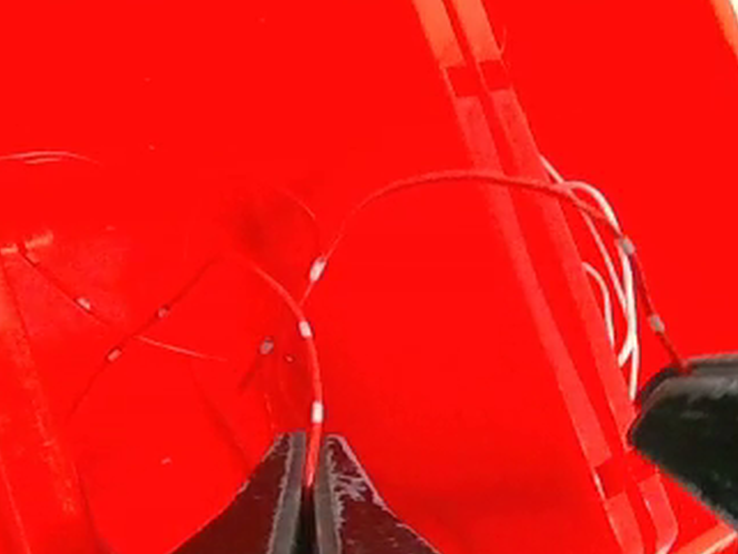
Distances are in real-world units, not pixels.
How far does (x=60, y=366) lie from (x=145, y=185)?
0.051 meters

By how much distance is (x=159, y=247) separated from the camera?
0.223m

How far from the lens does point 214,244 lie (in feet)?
0.759

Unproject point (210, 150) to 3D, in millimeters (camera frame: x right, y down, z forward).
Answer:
(-40, -31, 228)

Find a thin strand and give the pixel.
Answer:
[313,371]

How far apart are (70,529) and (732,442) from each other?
0.091 meters

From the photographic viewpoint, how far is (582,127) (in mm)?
308

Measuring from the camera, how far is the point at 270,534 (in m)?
0.096

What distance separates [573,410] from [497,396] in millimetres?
18

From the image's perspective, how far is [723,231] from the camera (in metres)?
0.281

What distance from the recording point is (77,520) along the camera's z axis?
0.120m

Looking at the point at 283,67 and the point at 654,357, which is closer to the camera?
the point at 283,67

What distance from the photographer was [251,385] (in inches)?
8.93

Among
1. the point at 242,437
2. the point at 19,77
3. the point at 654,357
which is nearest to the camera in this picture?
the point at 19,77

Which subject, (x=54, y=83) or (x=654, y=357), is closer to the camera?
(x=54, y=83)

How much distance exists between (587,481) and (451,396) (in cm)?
3.7

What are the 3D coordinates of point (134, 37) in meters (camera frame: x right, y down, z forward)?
(-0.045, -0.045, 0.172)

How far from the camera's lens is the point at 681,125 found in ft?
0.935
